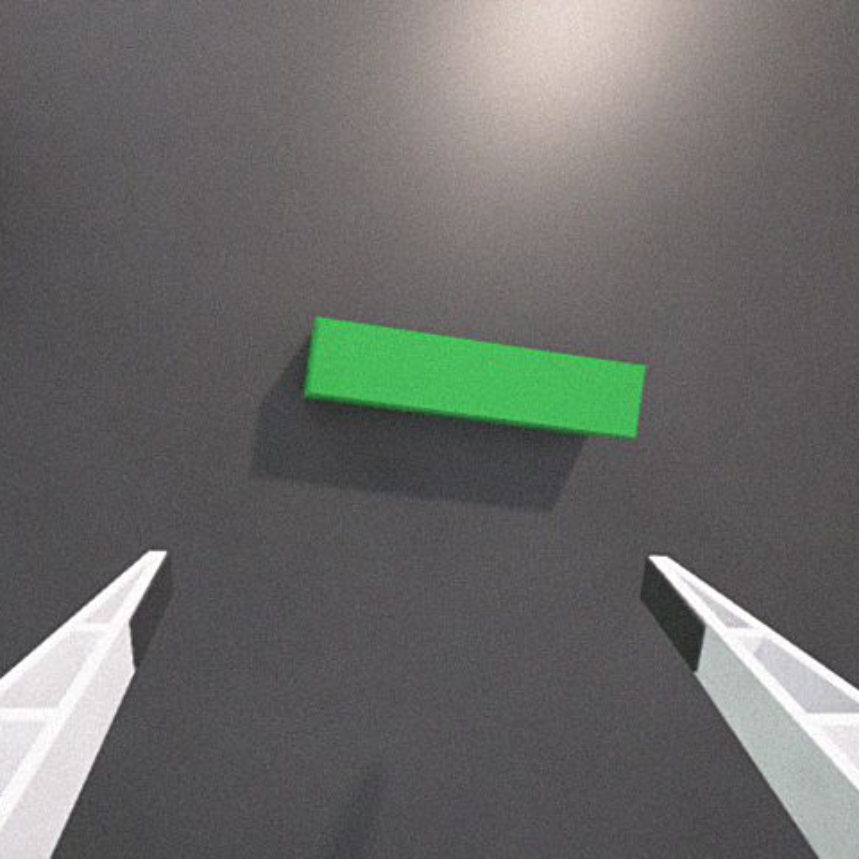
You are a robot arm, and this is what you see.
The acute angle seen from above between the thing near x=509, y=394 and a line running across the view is 8 degrees.
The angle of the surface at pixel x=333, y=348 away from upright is 90 degrees.
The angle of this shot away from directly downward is 12 degrees.
